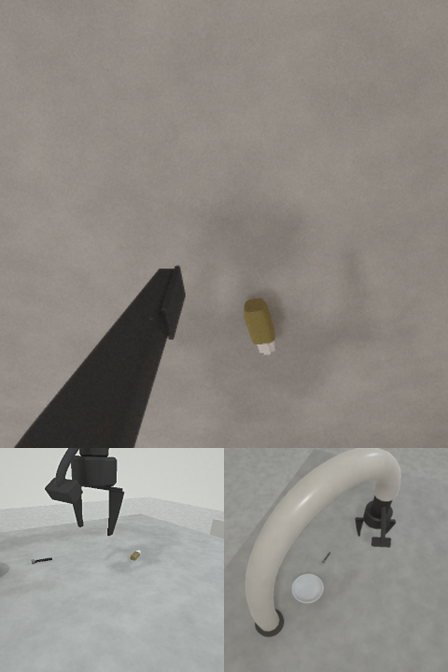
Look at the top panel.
The plug located at (259, 324) lies at roughly 26 centimeters from the camera.
